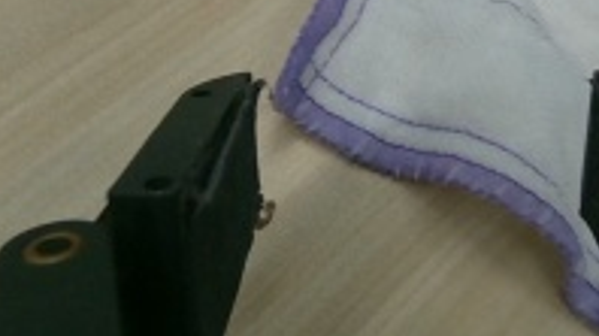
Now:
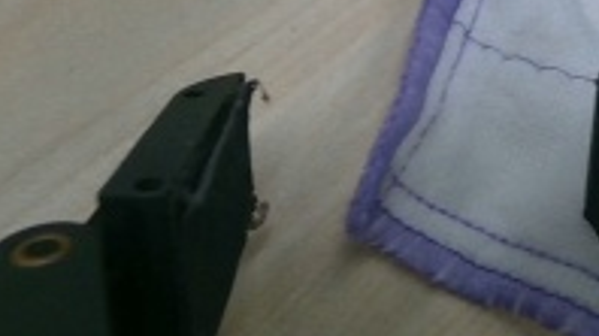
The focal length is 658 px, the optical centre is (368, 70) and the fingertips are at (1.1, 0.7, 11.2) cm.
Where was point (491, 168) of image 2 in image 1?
[400, 65]
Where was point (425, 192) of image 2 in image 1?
[344, 85]
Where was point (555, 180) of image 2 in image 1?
[454, 74]
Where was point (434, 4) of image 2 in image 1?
out of view
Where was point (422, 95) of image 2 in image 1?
[340, 6]
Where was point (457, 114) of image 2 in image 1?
[372, 23]
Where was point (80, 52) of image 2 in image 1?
out of view
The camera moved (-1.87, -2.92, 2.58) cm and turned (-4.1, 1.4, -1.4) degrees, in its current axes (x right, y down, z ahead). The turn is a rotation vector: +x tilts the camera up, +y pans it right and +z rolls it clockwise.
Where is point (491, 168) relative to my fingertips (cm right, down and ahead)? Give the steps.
Same point in image 1: (400, 65)
Lens distortion: small
Corrected for the turn = (400, 65) rotated by (4.1, -1.4, 1.4) degrees = (385, 18)
Disparity in y = 18 - 168 = -150 px
Pixels from centre = 18 - 70 = -52 px
Depth = (focal length * move down - pixels from centre * move ahead) / disparity = (658 * (-2.92) - (-52) * 2.58) / (-150) = (-1921.36 - (-134.16)) / (-150) = -1787.2 / (-150) = 11.9 cm
Right of the camera = (x - centre x) * depth / focal length = (491 - 368) * 11.9 / 658 = 2.2 cm
Down from the camera = (y - centre y) * depth / focal length = (168 - 70) * 11.9 / 658 = 1.8 cm
From the fingertips = (right, down, depth) - fingertips = (2.2, 1.8, 11.9) - (1.1, 0.7, 11.2) = (1.1, 1.1, 0.7) cm
Between the fingers? maybe
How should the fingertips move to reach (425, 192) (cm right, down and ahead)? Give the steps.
Same point in image 1: (344, 85)
Lens distortion: small
Corrected for the turn = (344, 85) rotated by (4.1, -1.4, 1.4) degrees = (328, 37)
Disparity in y = 37 - 192 = -155 px
Pixels from centre = 37 - 70 = -33 px
Depth = (focal length * move down - pixels from centre * move ahead) / disparity = (658 * (-2.92) - (-33) * 2.58) / (-155) = (-1921.36 - (-85.14)) / (-155) = -1836.22 / (-155) = 11.8 cm
Right of the camera = (x - centre x) * depth / focal length = (425 - 368) * 11.8 / 658 = 1.0 cm
Down from the camera = (y - centre y) * depth / focal length = (192 - 70) * 11.8 / 658 = 2.2 cm
From the fingertips = (right, down, depth) - fingertips = (1.0, 2.2, 11.8) - (1.1, 0.7, 11.2) = (-0.1, 1.5, 0.6) cm
Between the fingers? maybe
